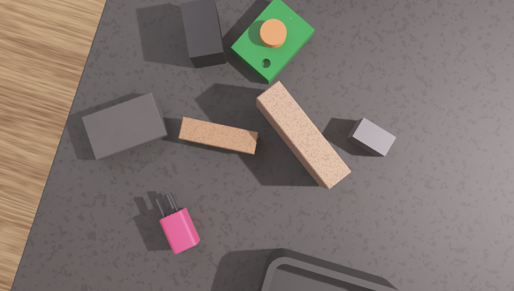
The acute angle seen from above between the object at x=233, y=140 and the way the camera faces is 79°.
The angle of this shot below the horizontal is 87°.
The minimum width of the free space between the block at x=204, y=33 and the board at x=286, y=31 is 0.6 centimeters.
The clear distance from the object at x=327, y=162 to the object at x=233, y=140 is 1.5 centimeters.
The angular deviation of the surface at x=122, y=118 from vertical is 90°.
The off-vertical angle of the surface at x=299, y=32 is 90°.
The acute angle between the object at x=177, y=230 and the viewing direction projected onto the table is 25°.
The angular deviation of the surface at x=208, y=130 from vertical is 90°.
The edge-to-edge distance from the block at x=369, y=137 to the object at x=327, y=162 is 2.4 centimeters.
